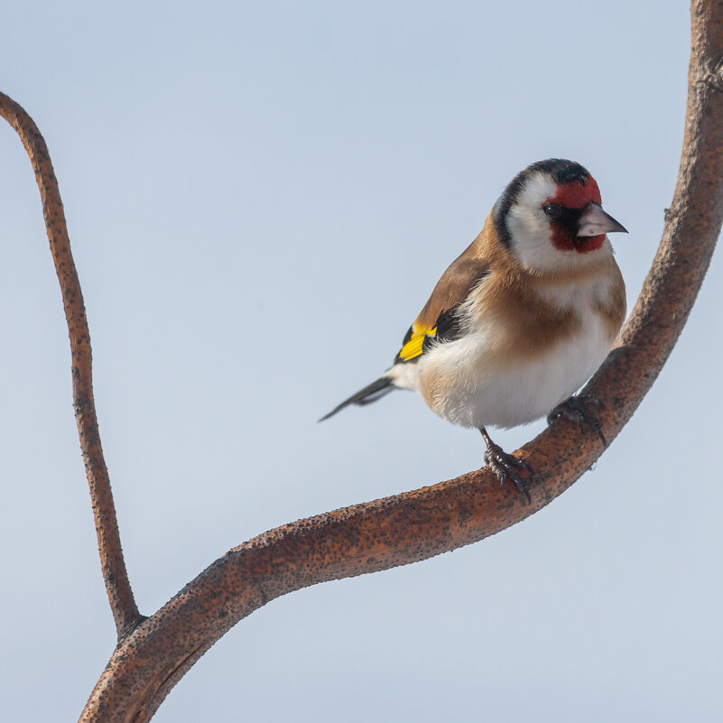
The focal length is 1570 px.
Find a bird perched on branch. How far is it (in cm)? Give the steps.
Pixel: (519, 315)
Opposite edges: (457, 421), (593, 179)
Apparent size = √((593 - 457)² + (421 - 179)²) = 278 px
True size ≈ 7.9 cm
Depth = focal length · true size / apparent size = 1570 · 7.9 / 278 = 44.6 cm
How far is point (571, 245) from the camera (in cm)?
44.2
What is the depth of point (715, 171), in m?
0.468
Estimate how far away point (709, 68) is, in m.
0.460
